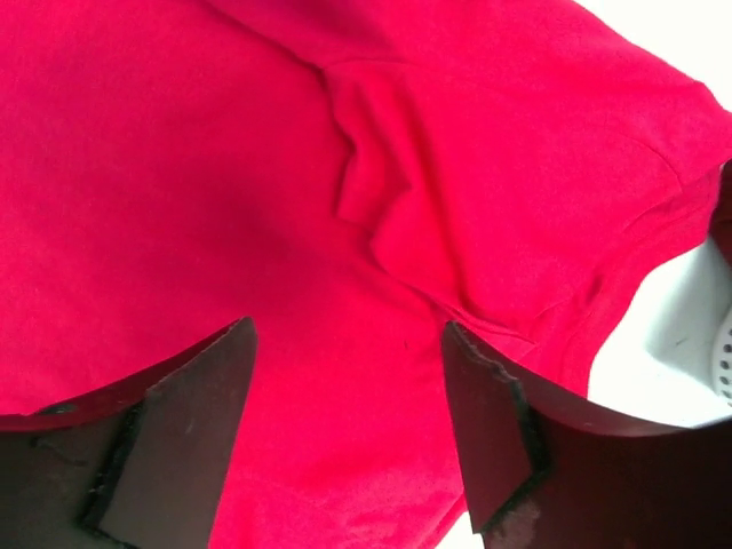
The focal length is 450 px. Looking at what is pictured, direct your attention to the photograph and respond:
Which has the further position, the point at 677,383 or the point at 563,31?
the point at 677,383

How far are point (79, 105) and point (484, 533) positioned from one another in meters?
0.214

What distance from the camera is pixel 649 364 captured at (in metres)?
0.296

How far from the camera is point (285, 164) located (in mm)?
211

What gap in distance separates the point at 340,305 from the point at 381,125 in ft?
0.299

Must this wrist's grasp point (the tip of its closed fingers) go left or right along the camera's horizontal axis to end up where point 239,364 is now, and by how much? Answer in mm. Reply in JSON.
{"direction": "left", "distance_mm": 32}

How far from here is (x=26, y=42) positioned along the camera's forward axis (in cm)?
17.7

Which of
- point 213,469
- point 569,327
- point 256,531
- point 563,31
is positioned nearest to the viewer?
point 213,469

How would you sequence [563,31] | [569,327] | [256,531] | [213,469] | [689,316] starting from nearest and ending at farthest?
[213,469]
[563,31]
[256,531]
[569,327]
[689,316]

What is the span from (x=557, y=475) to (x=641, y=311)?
26.6 cm

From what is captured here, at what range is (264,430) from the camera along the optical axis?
0.235 m

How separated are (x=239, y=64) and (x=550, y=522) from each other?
20.3 cm

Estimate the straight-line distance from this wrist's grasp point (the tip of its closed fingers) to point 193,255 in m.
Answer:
0.100

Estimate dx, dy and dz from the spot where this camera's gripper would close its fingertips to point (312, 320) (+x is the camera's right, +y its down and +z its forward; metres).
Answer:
(-0.021, 0.004, 0.080)

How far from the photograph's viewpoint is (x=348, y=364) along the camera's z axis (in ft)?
0.784

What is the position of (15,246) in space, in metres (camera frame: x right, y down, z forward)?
(-0.152, -0.015, 0.191)

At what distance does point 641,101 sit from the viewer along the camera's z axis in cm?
23.9

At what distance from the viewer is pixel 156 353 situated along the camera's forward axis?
21.4 cm

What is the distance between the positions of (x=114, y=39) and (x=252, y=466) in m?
0.210

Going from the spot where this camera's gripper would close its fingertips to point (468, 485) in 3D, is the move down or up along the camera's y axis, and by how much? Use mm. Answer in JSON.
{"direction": "down", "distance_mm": 36}

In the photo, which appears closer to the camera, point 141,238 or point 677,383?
point 141,238

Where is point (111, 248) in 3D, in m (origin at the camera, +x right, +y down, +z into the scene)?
(-0.115, -0.015, 0.200)

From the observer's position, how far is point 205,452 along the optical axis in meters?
0.104

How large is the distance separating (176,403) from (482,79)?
0.664 feet

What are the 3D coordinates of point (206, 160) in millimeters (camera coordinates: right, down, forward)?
(-73, -55, 202)

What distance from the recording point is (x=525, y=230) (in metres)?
0.243

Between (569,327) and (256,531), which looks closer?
(256,531)
